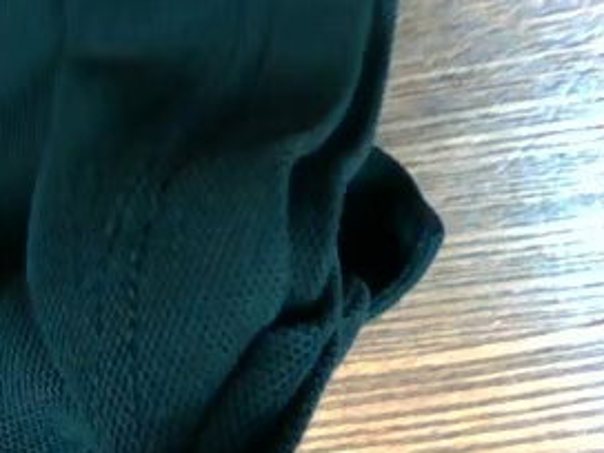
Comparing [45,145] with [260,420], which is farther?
[45,145]

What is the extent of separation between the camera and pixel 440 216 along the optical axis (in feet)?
0.474

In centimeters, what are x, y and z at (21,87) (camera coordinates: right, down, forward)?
(-5.0, -2.5, 12.3)

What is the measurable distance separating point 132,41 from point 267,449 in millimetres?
71

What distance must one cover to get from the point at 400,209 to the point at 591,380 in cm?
6.3

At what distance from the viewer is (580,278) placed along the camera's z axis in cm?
15.4

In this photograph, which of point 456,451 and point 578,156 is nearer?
point 578,156

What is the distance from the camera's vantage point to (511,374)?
165mm

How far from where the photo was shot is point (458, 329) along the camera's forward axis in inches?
6.23

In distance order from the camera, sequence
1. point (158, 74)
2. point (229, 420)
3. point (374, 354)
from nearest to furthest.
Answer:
point (229, 420) → point (158, 74) → point (374, 354)

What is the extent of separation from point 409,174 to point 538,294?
0.039 meters

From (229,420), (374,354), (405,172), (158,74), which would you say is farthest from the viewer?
(374,354)

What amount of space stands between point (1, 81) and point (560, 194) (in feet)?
0.349

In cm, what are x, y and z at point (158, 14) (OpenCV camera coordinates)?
(-2.4, -3.6, 11.8)

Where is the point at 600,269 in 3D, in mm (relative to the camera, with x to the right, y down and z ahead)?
(59, 8, 153)

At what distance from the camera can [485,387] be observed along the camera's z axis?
166 millimetres

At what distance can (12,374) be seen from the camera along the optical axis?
0.443 feet

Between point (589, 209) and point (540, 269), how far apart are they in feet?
0.050

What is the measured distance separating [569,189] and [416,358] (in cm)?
4.7

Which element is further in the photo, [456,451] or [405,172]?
[456,451]

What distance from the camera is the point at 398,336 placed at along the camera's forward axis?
0.518ft

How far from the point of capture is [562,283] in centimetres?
15.4

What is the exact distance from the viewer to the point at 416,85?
0.131 m
